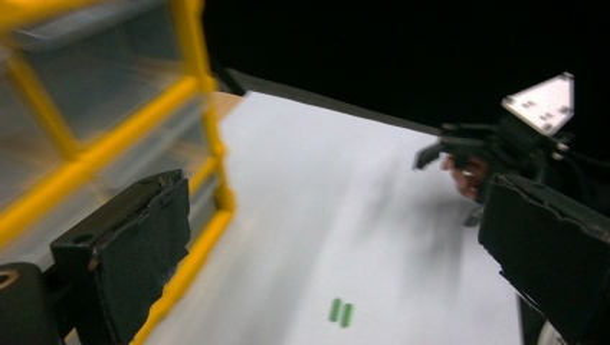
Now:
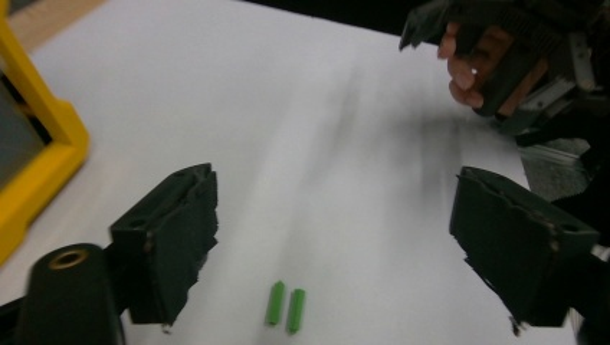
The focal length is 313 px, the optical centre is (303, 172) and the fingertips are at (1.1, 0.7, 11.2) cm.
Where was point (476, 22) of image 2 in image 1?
[462, 153]
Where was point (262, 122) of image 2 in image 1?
[331, 199]
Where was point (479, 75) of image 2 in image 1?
[474, 177]
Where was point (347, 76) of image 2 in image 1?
[387, 167]
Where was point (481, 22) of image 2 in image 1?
[464, 154]
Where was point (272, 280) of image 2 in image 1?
[332, 297]
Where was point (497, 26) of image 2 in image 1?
[475, 156]
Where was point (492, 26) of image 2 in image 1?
[472, 156]
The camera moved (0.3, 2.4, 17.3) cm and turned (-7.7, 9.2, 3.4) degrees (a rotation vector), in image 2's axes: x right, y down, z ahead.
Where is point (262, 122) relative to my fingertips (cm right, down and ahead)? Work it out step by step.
Same point in image 1: (331, 199)
Lens distortion: small
Corrected for the turn = (331, 199) rotated by (7.7, -9.2, -3.4) degrees = (281, 157)
Parallax in y = 157 - 122 = 35 px
Pixels from centre = 157 - 172 = -15 px
Depth = (focal length * move down - pixels from centre * move ahead) / parallax = (313 * 2.4 - (-15) * 17.3) / 35 = (751.2 - (-259.5)) / 35 = 1010.7 / 35 = 28.9 cm
Right of the camera = (x - centre x) * depth / focal length = (262 - 303) * 28.9 / 313 = -3.8 cm
Down from the camera = (y - centre y) * depth / focal length = (122 - 172) * 28.9 / 313 = -4.6 cm
Offset = (right, down, depth) - fingertips = (-3.8, -4.6, 28.9) - (1.1, 0.7, 11.2) = (-4.9, -5.3, 17.7) cm
Between the fingers? no
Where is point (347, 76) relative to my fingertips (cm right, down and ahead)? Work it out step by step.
Same point in image 1: (387, 167)
Lens distortion: small
Corrected for the turn = (387, 167) rotated by (7.7, -9.2, -3.4) degrees = (334, 122)
Parallax in y = 122 - 76 = 46 px
Pixels from centre = 122 - 172 = -50 px
Depth = (focal length * move down - pixels from centre * move ahead) / parallax = (313 * 2.4 - (-50) * 17.3) / 46 = (751.2 - (-865)) / 46 = 1616.2 / 46 = 35.1 cm
Right of the camera = (x - centre x) * depth / focal length = (347 - 303) * 35.1 / 313 = 4.9 cm
Down from the camera = (y - centre y) * depth / focal length = (76 - 172) * 35.1 / 313 = -10.8 cm
Offset = (right, down, depth) - fingertips = (4.9, -10.8, 35.1) - (1.1, 0.7, 11.2) = (3.8, -11.5, 23.9) cm
Between the fingers? no
